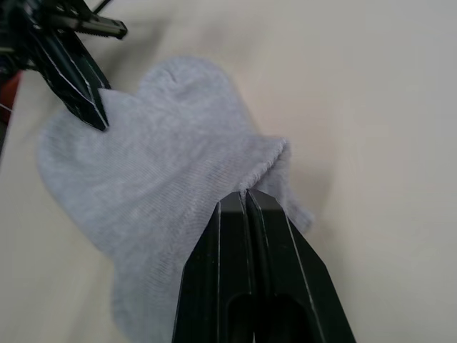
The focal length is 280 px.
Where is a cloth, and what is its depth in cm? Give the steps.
Position in the image: (140, 185)
Opposite edges: (90, 239), (285, 139)
Size in pixels = √((285 - 90)² + (239 - 139)²) = 219 px
Physical size ≈ 11.0 cm
Depth = focal length · physical size / size in pixels = 280 · 11.0 / 219 = 14.1 cm
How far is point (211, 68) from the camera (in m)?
0.189
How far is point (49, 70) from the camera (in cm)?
17.3
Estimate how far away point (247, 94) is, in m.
0.174
